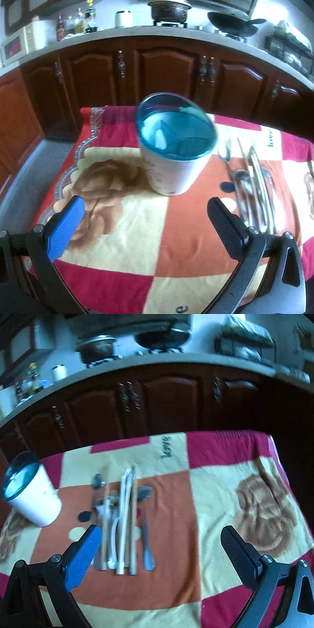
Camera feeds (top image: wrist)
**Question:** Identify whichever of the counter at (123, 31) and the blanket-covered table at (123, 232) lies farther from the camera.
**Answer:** the counter

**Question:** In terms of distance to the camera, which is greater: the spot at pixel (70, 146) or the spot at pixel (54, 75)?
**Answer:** the spot at pixel (70, 146)

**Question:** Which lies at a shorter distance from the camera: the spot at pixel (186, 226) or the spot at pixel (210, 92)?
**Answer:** the spot at pixel (186, 226)

